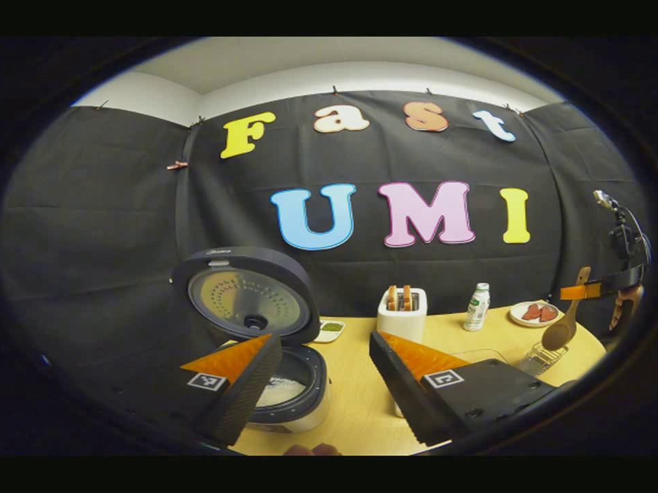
Is the spot at 382,231 less than 2000 mm out from the lens? Answer yes or no.
Yes
Please report the distance between the lens and the spot at 238,238.
Around 873 mm
does the spot at 391,230 exceed 2000 mm in distance from the camera
Answer yes or no.
No
Between the spot at 369,405 and the spot at 301,409, which is further from where the shot was taken?
The spot at 369,405
